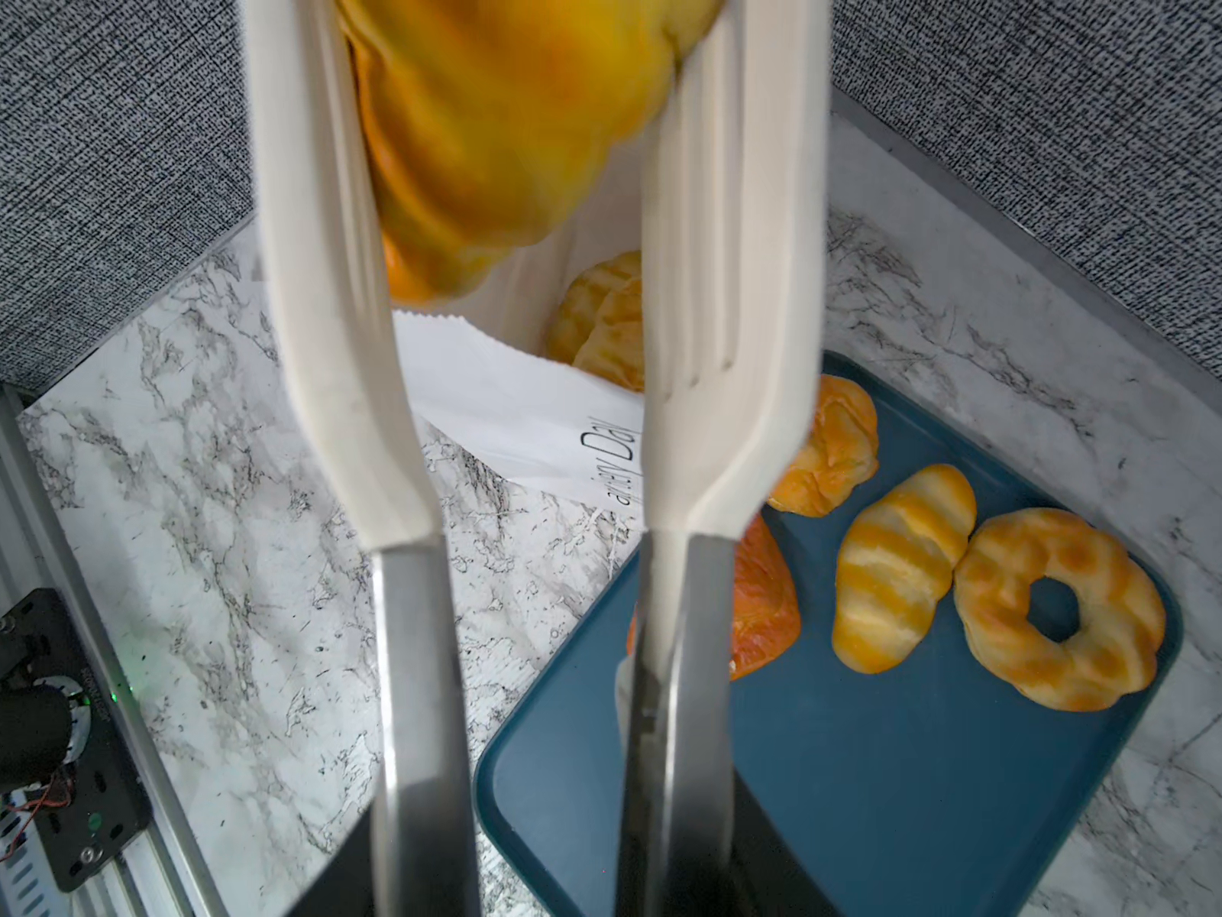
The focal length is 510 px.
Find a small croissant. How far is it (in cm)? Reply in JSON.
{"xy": [832, 444], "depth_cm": 30.8}
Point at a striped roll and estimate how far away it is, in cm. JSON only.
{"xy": [899, 568], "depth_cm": 29.7}
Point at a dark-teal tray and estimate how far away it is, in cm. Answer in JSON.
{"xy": [927, 793], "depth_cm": 30.0}
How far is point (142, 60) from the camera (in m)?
0.41
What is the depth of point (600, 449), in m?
0.19
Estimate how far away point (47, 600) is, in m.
0.40
